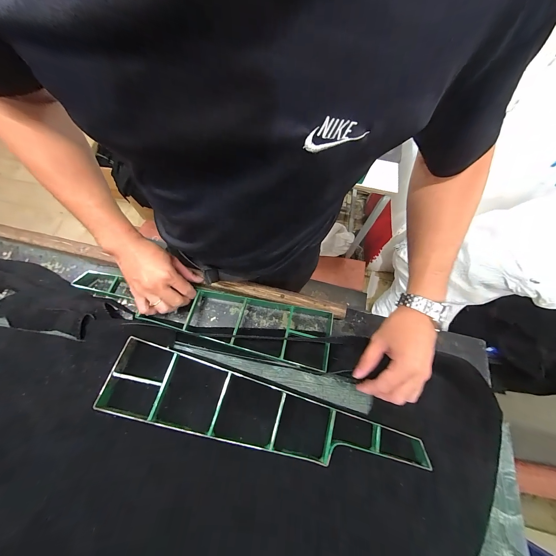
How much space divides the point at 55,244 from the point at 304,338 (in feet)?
1.718

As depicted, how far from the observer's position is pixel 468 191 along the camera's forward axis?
319mm

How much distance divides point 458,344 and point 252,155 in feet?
1.715

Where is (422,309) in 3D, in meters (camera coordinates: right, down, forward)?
(0.197, 0.043, 0.323)

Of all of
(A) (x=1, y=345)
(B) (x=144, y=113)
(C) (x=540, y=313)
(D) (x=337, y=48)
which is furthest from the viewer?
(C) (x=540, y=313)

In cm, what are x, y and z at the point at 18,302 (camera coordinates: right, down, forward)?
(-46.7, 4.4, 42.7)

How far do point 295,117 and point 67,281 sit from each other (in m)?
0.547

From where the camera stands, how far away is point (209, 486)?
35.5 cm

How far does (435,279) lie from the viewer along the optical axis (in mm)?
328

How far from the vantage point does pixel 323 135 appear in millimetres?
174

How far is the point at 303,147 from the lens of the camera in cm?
17.9

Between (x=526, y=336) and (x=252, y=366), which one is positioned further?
(x=526, y=336)

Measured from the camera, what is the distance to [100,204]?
35.8 cm

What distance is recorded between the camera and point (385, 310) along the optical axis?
1460mm

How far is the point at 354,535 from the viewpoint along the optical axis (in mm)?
319

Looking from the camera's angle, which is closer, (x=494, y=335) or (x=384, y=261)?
(x=494, y=335)

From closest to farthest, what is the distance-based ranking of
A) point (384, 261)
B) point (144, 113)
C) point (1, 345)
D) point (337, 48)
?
point (337, 48) → point (144, 113) → point (1, 345) → point (384, 261)

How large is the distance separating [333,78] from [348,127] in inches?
1.26

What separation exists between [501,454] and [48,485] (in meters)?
0.670

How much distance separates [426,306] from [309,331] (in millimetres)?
203

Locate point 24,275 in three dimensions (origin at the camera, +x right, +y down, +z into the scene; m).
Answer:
(-0.503, -0.005, 0.470)

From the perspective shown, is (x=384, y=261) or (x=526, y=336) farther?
(x=384, y=261)

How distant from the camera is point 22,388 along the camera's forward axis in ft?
1.223
